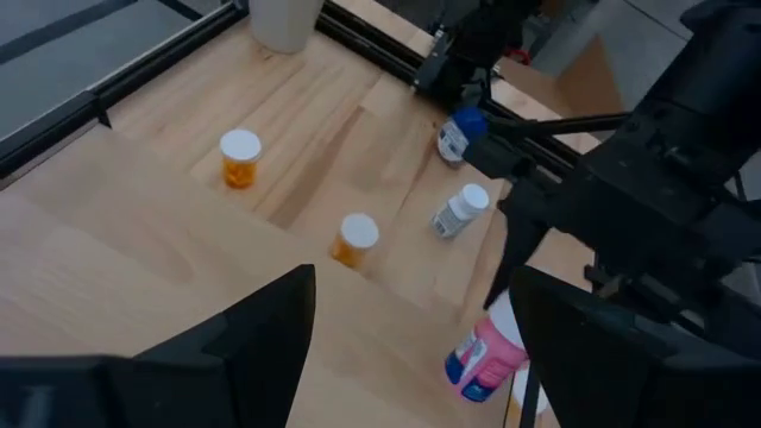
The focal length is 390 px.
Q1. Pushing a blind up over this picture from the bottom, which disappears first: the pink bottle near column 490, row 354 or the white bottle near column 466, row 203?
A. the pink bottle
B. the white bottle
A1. A.

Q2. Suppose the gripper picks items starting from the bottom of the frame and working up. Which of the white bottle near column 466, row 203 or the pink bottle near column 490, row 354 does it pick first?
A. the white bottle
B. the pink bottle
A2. B.

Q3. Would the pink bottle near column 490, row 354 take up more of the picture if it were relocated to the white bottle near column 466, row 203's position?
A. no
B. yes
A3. A.

